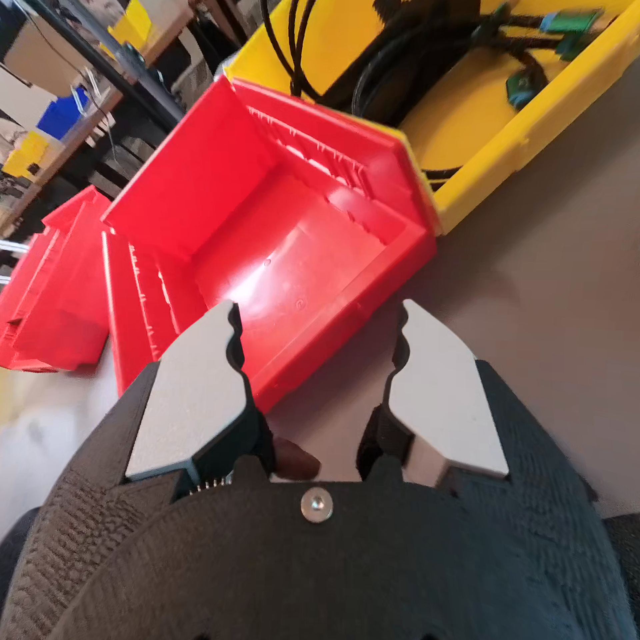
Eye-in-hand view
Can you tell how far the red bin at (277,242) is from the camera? I'd say 30.5 cm.
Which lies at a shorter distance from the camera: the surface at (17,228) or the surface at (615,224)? That would be the surface at (615,224).
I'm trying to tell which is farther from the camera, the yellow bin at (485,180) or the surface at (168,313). The farther one is the surface at (168,313).
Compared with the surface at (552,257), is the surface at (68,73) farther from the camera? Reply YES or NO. YES
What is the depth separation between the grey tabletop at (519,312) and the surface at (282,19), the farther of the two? The gap is 12.0 cm.
